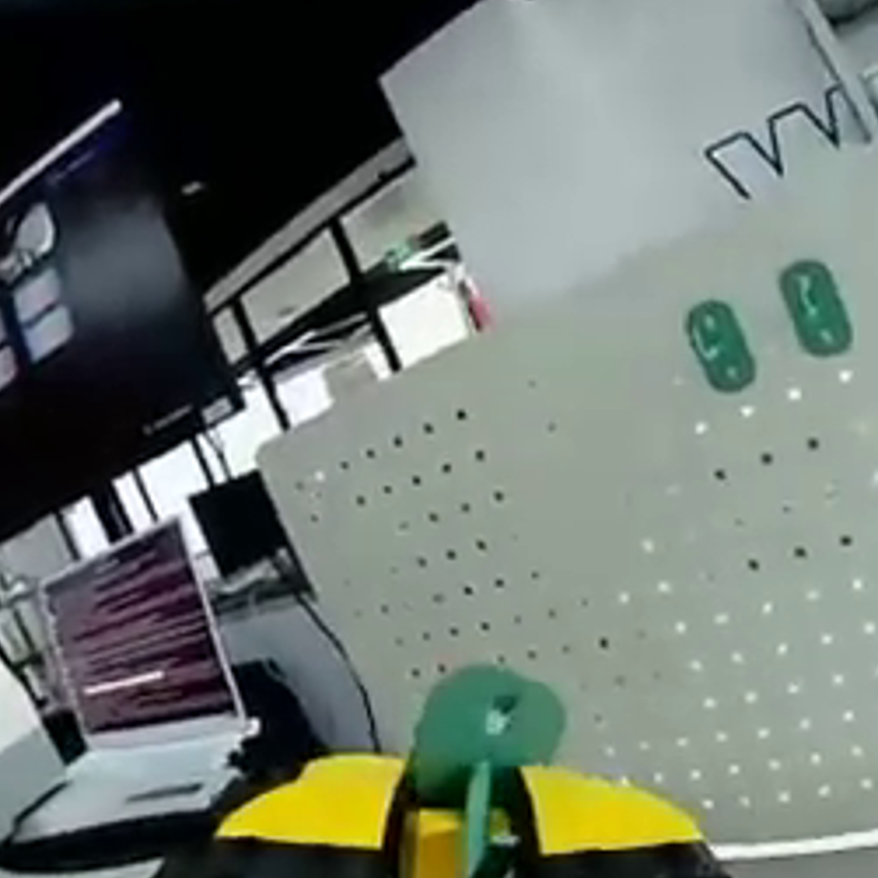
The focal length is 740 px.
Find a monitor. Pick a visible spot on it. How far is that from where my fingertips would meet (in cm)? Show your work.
Where the fingertips would meet: pixel (509, 724), depth: about 12.8 cm
Monitor: pixel (239, 515), depth: about 286.2 cm
Ahead = object depth - fingertip depth = 286.2 - 12.8 = 273.4 cm
Right of the fingertips: about -84.0 cm
Down from the fingertips: about 31.6 cm
Total distance = sqrt(ahead^2 + right^2 + down^2) = sqrt(273.4^2 + (-84.0)^2 + 31.6^2) = 287.8 cm
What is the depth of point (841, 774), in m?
0.345
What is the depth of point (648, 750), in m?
0.412
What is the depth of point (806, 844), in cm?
36.5
